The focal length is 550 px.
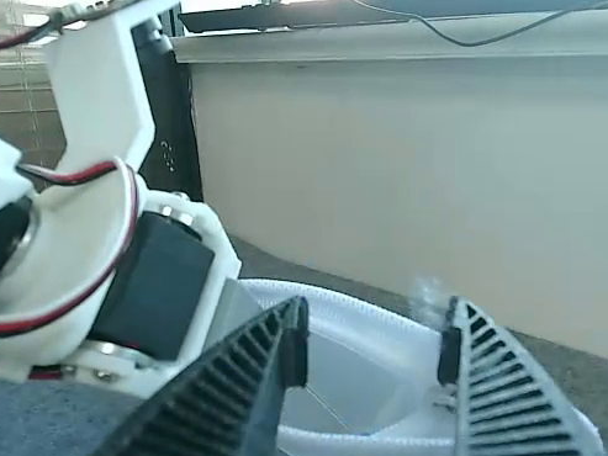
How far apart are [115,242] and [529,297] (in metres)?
0.435

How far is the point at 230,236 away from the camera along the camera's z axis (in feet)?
2.471

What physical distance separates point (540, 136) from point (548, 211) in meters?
0.063

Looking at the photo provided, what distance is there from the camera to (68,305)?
121 mm

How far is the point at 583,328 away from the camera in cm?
45.6

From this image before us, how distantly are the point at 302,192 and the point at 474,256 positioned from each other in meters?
0.216

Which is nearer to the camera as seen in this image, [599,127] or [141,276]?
[141,276]

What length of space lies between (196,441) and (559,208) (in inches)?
16.51

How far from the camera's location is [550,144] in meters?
0.426

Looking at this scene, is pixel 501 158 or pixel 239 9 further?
pixel 239 9

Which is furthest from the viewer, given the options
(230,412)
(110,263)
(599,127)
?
(599,127)

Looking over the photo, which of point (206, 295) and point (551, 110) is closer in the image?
point (206, 295)

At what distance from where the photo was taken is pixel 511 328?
50.5 centimetres

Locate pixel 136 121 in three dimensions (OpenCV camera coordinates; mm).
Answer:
(-42, -27, 145)

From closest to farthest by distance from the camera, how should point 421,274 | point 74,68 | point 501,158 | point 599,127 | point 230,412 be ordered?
point 230,412 < point 74,68 < point 599,127 < point 501,158 < point 421,274

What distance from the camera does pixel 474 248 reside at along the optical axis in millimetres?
506

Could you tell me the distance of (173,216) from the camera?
13.9cm

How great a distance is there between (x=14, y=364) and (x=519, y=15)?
38.0 cm

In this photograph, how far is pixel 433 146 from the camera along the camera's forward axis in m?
0.500

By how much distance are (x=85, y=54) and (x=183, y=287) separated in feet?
0.244

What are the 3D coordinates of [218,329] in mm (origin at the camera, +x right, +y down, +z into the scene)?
(-22, 26, 147)

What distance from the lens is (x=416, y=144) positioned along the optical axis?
0.513 meters

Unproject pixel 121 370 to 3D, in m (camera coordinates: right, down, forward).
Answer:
(-0.040, 0.031, 0.128)
